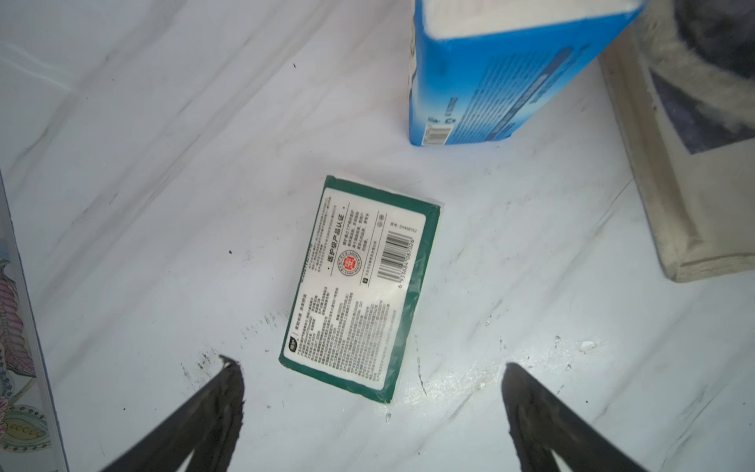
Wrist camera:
Prompt: I need to line up with the blue pack. How far sideways? Give it in inches.
Response: right: 2.4

Prompt: I need to line up with the barcode. How far sideways? Give it in inches.
Response: right: 0.6

Prompt: After going 3 in forward, am I still short of the barcode?
Response: yes

Prompt: Robot, how far up or down in your own frame do you need to shift to line up with the blue pack? Give it in inches.
Response: up: 3.5

